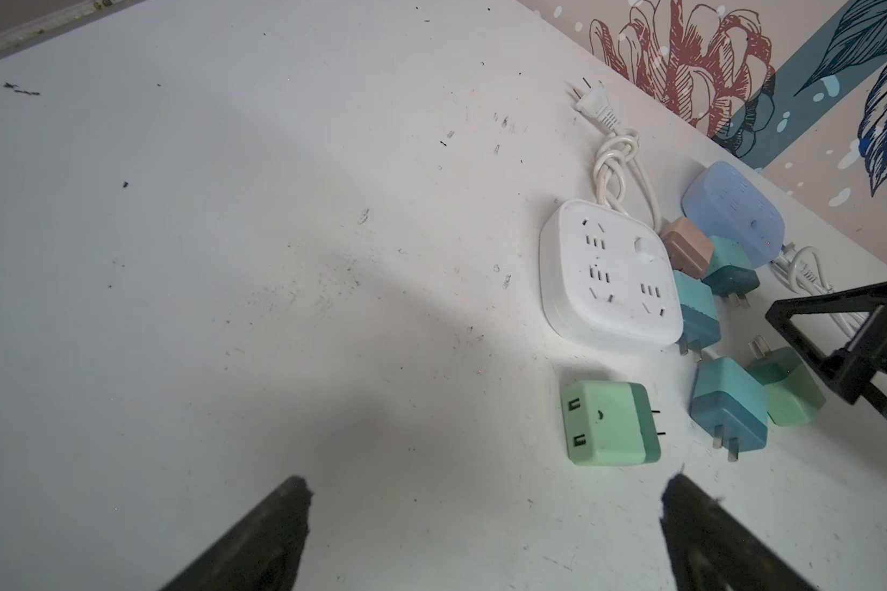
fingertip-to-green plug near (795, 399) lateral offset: Right 23.4 centimetres
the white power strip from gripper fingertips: 17.8 centimetres
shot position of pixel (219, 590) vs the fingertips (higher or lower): Lower
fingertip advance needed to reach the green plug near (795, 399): 14.1 centimetres
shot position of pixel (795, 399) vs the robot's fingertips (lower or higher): Higher
